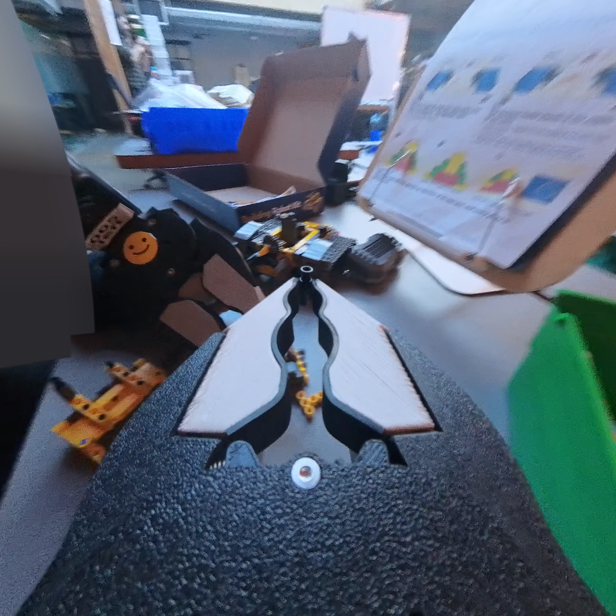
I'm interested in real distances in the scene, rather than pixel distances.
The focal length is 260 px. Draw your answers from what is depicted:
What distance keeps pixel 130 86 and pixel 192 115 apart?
15.800ft

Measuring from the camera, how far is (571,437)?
0.138 m

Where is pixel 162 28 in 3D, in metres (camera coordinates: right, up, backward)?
(-2.791, 5.358, -4.947)

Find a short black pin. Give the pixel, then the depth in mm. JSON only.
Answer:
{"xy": [306, 278], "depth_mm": 135}

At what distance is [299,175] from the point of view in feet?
2.035

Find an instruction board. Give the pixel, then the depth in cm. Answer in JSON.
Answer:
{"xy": [500, 133], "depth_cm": 30.3}

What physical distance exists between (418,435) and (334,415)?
0.021 metres

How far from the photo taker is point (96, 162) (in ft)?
12.713

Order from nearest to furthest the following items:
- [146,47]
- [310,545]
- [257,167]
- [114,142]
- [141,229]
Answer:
[310,545], [141,229], [257,167], [146,47], [114,142]

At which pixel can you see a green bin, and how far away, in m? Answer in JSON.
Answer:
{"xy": [566, 416], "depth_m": 0.147}

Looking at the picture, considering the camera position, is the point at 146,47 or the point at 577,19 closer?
the point at 577,19

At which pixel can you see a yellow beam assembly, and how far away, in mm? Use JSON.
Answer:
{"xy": [100, 400], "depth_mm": 204}

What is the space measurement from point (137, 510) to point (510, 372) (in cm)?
32.3

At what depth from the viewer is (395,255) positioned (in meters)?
0.388

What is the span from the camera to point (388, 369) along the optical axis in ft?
0.264

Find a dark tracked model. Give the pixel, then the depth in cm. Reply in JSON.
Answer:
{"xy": [300, 243], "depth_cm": 34.5}

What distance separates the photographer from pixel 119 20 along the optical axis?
3.619 metres

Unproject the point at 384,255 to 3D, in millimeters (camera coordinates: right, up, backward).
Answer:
(111, 77, -376)

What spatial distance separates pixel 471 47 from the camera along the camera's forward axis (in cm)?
34.4

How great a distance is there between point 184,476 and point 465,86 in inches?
19.44

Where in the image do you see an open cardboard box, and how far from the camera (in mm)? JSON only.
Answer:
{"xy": [276, 166], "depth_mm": 673}

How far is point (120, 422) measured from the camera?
0.214 m

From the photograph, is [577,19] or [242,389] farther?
[577,19]
